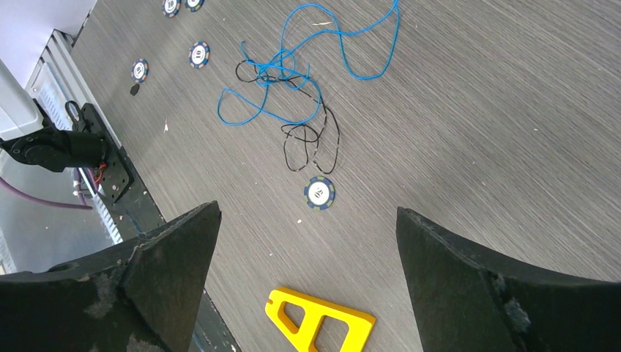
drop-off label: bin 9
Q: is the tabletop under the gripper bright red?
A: no, the tabletop is a greyish wood-grain colour.
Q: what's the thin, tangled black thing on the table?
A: a thin black cord or wire
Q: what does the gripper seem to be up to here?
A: it looks like it's hovering over a tabletop, maybe about to pick up one of the scattered items.
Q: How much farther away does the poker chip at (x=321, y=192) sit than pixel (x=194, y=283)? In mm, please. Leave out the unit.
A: 255
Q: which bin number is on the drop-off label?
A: the drop-off label says bin 9.
